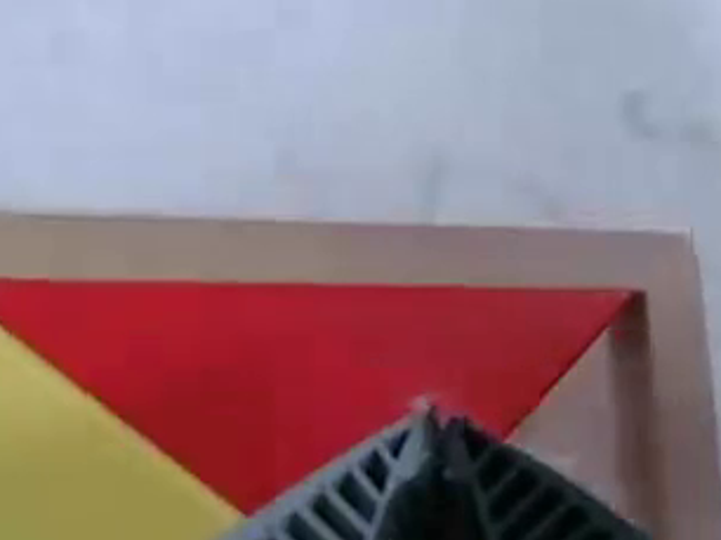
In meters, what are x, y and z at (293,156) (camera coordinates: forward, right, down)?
(0.171, -0.010, -0.018)

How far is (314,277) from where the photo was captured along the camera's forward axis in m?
0.158

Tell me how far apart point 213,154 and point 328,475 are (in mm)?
71

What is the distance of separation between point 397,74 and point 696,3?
0.192ft

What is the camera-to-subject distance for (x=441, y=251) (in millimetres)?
161

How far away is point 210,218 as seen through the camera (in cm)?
16.6

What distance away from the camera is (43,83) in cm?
16.9

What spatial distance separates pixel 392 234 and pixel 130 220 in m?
0.037

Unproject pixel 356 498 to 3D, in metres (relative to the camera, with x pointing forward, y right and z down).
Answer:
(0.113, 0.000, 0.024)

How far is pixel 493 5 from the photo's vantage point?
18.3 centimetres

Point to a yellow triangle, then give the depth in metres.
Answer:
(10,515), 0.146 metres

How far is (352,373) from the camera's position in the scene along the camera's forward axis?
15.5 centimetres

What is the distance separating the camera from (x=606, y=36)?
18.4 cm

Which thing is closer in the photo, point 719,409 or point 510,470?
point 510,470

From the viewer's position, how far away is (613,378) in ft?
0.541

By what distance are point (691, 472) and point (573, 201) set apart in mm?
48

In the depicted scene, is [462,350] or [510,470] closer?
[510,470]

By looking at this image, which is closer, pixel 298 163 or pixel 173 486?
pixel 173 486

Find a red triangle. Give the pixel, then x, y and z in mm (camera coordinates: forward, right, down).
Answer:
(293, 352), at (155, -9, 12)
